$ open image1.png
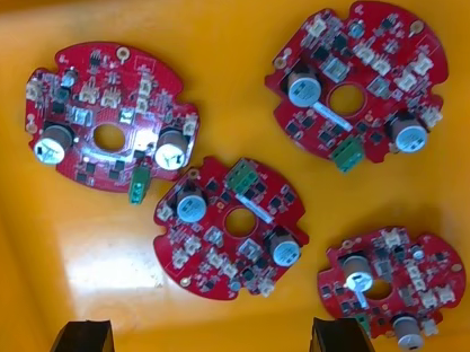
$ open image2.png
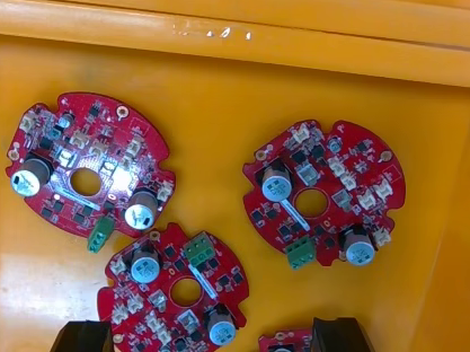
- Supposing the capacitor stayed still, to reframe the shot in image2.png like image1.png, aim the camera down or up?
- Down
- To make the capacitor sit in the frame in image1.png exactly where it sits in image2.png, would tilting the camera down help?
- No
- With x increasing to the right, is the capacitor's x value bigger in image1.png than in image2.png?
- No
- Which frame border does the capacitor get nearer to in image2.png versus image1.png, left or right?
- Right
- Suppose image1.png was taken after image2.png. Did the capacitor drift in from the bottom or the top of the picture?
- The bottom
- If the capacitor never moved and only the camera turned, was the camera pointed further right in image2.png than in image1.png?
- No
